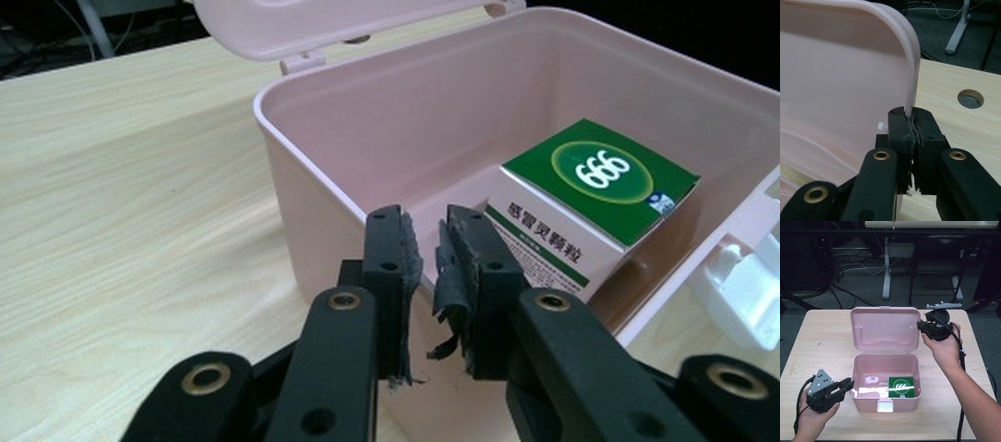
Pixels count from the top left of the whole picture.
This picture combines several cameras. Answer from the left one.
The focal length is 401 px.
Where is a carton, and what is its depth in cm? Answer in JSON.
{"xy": [589, 197], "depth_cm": 20.3}
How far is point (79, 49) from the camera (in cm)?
167.5
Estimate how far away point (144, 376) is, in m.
0.206
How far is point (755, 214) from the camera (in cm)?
13.3
